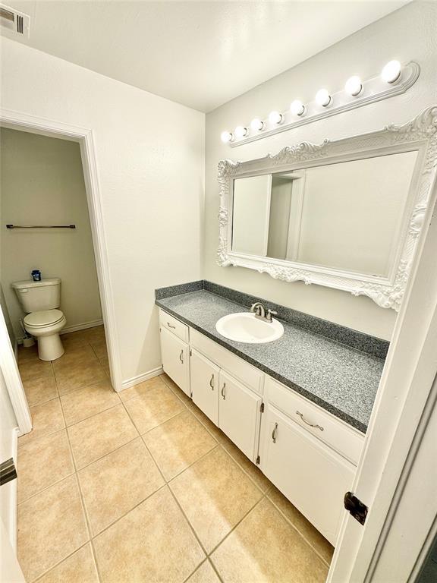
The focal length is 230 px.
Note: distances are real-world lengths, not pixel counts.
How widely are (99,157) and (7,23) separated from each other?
2.01ft

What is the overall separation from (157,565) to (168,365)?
1.18m

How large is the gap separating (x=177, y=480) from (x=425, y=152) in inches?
80.6

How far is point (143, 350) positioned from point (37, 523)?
115cm

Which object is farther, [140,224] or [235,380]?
[140,224]

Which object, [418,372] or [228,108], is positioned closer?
[418,372]

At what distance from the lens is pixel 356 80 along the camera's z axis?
104cm

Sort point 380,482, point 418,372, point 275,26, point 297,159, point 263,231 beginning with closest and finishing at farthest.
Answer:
point 418,372 < point 380,482 < point 275,26 < point 297,159 < point 263,231

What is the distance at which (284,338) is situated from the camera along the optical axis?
1377 millimetres

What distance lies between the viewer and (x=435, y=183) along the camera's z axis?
32cm

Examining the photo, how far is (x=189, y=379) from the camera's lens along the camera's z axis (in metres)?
1.80

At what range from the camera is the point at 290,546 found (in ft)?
3.64

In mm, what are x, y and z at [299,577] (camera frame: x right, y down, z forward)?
(350, 1239, 1012)

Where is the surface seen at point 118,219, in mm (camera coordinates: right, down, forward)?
(-723, -520, 1691)

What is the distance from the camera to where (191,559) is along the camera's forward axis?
1.06m

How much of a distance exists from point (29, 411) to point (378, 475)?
7.55 ft

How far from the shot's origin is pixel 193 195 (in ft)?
6.60

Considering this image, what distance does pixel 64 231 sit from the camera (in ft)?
8.88

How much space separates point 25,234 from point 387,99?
10.4 ft

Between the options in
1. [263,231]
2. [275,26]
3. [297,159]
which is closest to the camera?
[275,26]

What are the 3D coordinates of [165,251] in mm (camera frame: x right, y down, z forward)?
(-453, -338, 1977)

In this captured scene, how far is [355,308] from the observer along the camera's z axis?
1.24 meters

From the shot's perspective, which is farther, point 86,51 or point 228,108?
point 228,108
